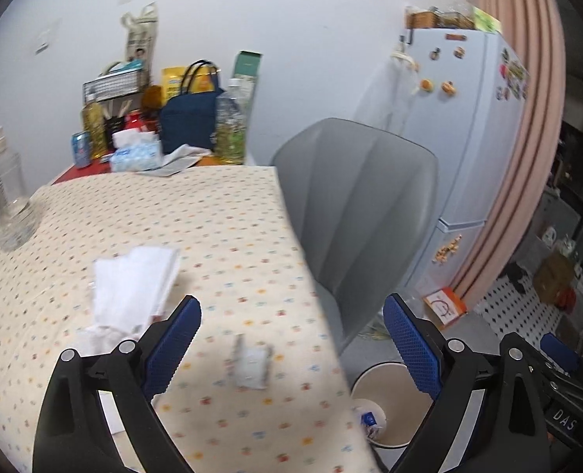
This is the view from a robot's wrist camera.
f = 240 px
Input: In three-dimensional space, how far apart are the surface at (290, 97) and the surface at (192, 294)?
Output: Approx. 954 mm.
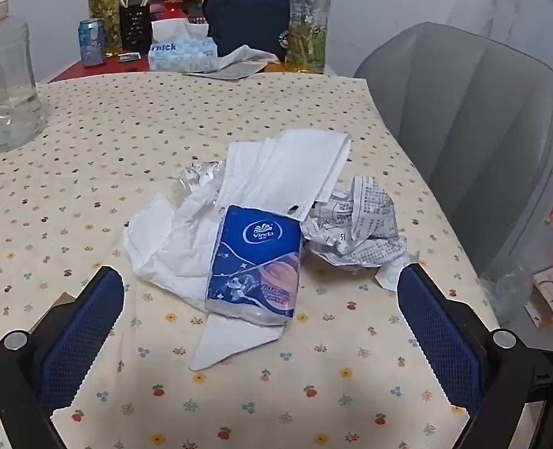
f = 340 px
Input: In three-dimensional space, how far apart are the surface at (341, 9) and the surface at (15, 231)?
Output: Approx. 1086 mm.
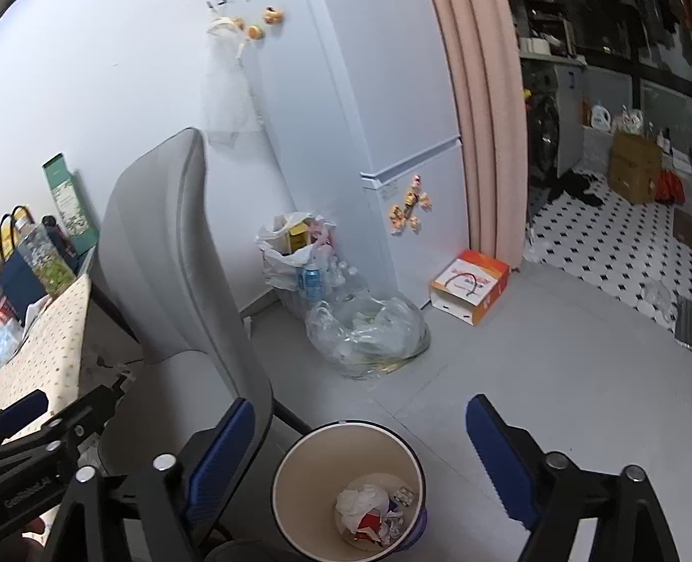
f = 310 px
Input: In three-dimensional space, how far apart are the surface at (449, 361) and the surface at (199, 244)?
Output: Approx. 861 mm.
